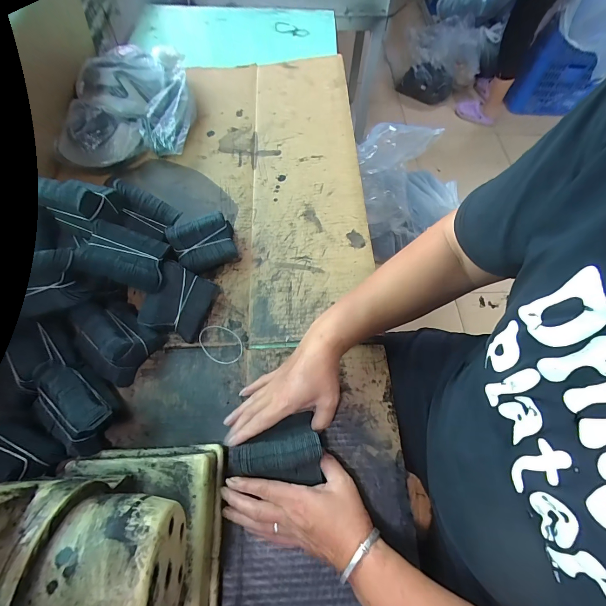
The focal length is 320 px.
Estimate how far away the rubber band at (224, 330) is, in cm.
45.6
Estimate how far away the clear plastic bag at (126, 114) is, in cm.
63.4
